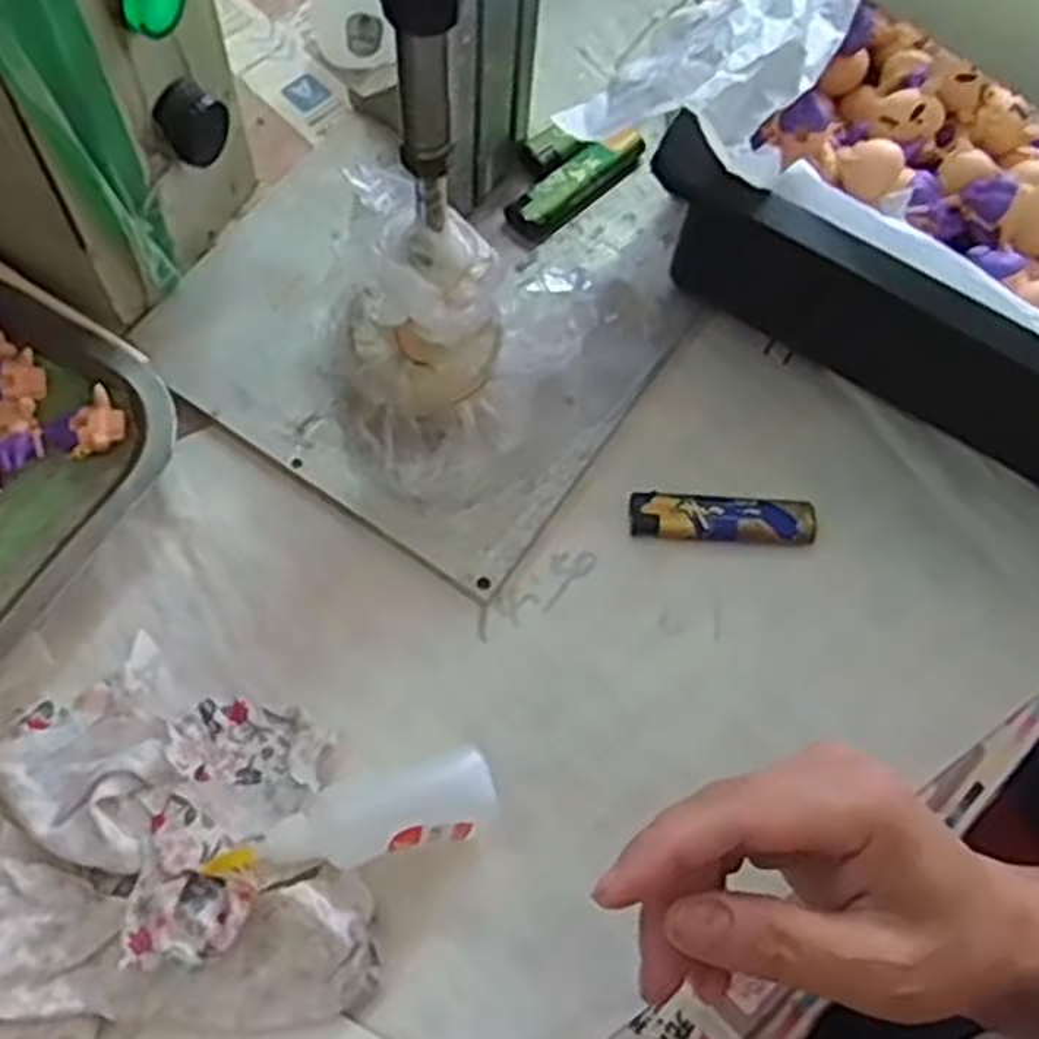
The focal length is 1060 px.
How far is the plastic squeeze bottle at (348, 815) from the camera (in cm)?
39.0
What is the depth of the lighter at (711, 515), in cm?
46.1
